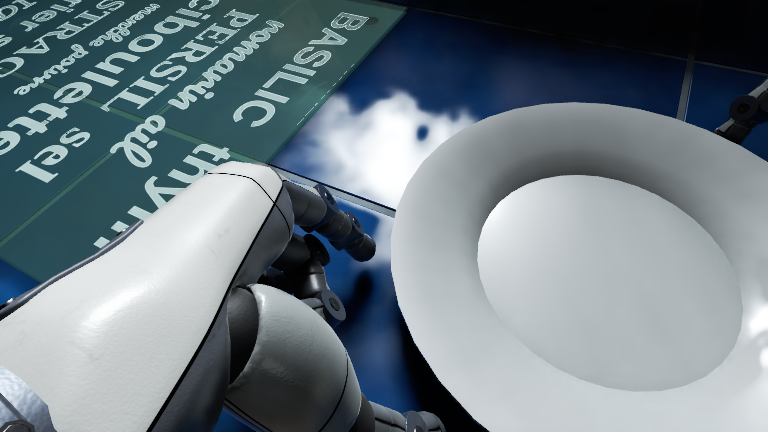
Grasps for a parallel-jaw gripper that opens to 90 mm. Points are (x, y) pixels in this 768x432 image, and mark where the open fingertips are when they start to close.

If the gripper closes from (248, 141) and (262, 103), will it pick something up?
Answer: No

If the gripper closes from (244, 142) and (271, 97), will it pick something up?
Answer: No

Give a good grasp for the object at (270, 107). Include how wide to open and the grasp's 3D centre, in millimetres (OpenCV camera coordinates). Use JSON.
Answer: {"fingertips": [[230, 112], [287, 126]], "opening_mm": 50, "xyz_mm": [-90, -69, 307]}

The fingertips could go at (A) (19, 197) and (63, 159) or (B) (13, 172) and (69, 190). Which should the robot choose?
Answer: B

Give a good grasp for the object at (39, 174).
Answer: [[6, 171], [81, 188]]

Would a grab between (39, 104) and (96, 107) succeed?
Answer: No

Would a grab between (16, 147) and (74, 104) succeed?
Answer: No

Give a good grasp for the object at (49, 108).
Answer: [[31, 116], [71, 128]]

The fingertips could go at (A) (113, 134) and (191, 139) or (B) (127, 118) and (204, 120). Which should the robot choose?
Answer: A

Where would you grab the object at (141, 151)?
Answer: [[102, 171], [189, 129]]

